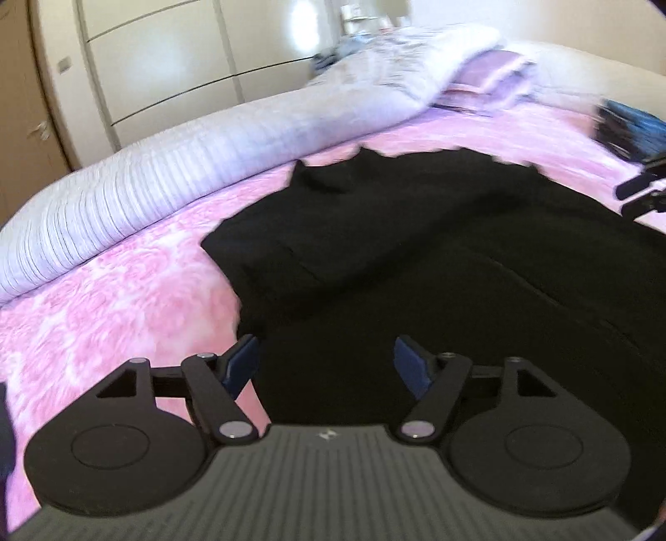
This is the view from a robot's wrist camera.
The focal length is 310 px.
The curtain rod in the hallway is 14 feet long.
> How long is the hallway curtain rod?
14 feet
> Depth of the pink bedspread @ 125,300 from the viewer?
37.0 cm
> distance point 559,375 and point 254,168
65.4 cm
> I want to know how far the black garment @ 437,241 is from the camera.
34.4 cm
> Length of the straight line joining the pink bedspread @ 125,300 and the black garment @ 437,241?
42.9 cm
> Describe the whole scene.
A black garment is spread out on a bed with a pink and white patterned cover, and a pale striped duvet is bunched along the far side. Folded fabric lies further back, near light-coloured cupboard panels and a brown door. A dark two-fingered gripper fills the bottom of the view, and part of another dark gripper shows at the right.
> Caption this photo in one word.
Laundry
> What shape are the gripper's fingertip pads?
Flat, wide and rounded
